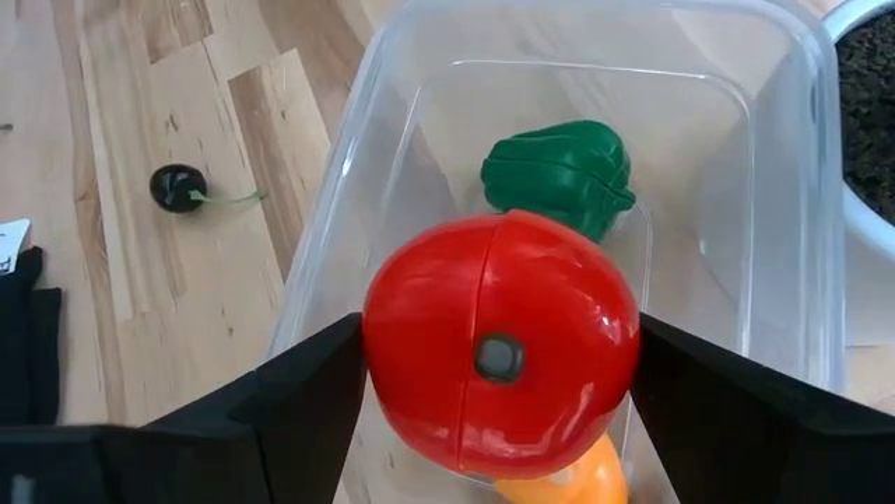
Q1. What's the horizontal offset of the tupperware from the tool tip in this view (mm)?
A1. right 102 millimetres

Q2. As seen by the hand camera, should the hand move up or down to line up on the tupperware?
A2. up

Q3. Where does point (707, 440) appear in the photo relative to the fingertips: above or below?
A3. below

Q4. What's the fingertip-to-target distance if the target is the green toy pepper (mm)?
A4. around 75 millimetres

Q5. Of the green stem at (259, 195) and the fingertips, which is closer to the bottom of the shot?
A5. the fingertips

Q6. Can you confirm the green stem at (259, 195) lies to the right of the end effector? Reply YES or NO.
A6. NO

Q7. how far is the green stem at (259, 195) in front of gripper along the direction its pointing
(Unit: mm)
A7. around 126 millimetres

